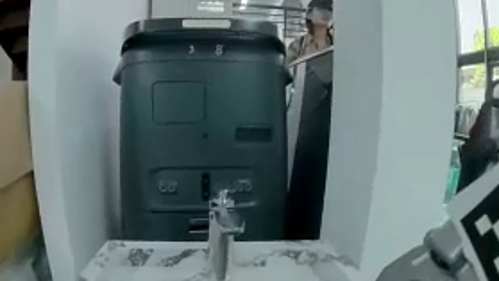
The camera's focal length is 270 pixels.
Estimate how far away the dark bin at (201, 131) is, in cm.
85.5
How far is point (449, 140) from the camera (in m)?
0.512
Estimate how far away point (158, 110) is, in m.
0.774
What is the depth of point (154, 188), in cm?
82.1
